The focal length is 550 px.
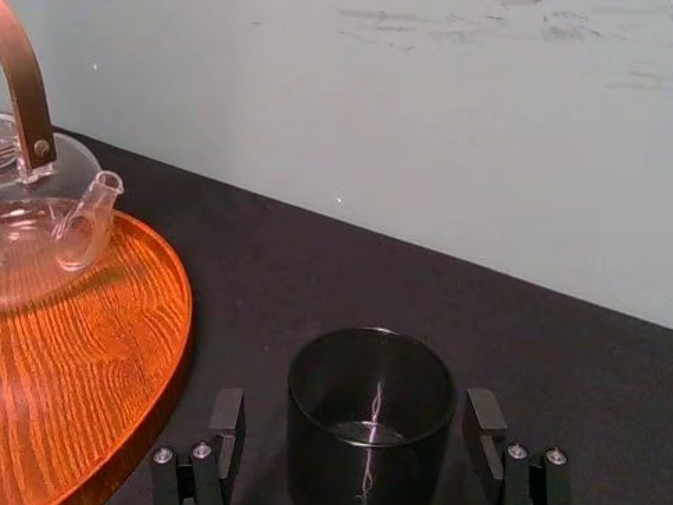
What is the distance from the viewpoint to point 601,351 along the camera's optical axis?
33.4cm

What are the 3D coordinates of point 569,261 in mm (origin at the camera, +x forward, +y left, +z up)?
(383, -164, -6)

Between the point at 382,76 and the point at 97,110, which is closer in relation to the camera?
the point at 382,76

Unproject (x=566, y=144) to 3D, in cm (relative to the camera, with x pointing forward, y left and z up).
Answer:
(35.0, -14.9, 6.9)

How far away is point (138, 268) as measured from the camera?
14.68 inches

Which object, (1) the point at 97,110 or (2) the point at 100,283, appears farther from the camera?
(1) the point at 97,110

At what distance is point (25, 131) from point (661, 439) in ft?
1.192

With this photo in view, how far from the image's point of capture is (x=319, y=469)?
0.206 metres

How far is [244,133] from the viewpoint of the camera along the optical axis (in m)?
0.485

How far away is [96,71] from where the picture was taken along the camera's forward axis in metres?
0.555

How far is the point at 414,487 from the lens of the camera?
0.205 m

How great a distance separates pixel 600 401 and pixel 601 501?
0.220 feet

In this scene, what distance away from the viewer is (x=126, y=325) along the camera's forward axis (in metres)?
0.322

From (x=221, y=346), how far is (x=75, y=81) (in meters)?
0.413

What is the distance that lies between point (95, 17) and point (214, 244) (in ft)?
0.938

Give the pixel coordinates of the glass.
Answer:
(372, 419)

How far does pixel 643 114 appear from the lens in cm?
32.1

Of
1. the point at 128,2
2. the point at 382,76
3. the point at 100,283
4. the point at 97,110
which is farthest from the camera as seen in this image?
the point at 97,110
